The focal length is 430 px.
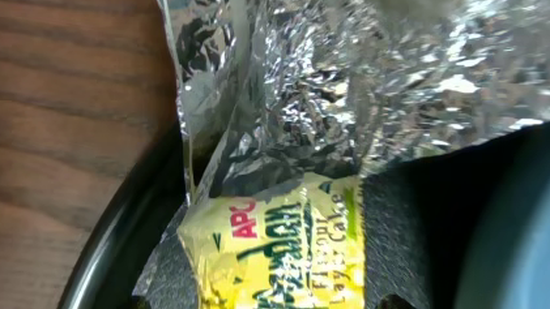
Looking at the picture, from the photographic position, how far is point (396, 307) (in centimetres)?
8.7

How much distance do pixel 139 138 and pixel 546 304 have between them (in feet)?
0.473

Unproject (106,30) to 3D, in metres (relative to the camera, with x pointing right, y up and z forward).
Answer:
(-0.050, 0.037, 0.125)

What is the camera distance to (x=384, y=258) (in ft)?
0.449

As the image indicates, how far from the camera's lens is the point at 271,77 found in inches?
3.72

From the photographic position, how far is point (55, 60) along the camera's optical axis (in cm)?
12.5

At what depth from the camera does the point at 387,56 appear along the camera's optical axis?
9.6 cm

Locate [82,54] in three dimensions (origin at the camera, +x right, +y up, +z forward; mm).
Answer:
(-57, 30, 126)

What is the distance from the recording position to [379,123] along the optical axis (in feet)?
0.337

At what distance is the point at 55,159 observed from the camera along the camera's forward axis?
0.128m

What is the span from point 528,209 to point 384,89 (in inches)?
1.65

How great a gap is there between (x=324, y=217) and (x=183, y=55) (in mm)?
58

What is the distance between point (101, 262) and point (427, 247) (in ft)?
0.330

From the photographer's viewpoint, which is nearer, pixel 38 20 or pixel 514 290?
pixel 514 290

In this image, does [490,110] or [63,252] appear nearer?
[490,110]

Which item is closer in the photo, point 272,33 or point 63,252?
point 272,33

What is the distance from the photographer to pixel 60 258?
13.2cm

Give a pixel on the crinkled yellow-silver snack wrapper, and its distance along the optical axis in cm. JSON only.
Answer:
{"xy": [276, 275], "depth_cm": 12.1}
